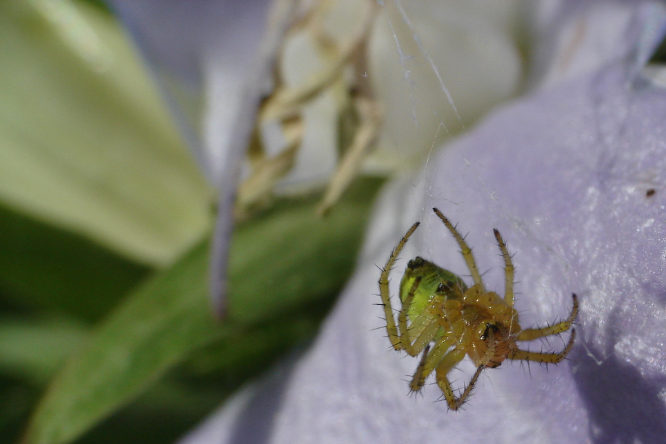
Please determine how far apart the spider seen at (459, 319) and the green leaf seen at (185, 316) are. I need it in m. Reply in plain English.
The 3D distance between the spider seen at (459, 319) and the green leaf seen at (185, 316) comes to 0.01 metres.
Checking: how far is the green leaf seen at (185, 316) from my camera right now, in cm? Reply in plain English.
From the lens, the green leaf seen at (185, 316) is about 6 centimetres away.
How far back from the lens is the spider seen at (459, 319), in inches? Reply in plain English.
Relative to the camera, the spider seen at (459, 319) sits at a depth of 2 inches.
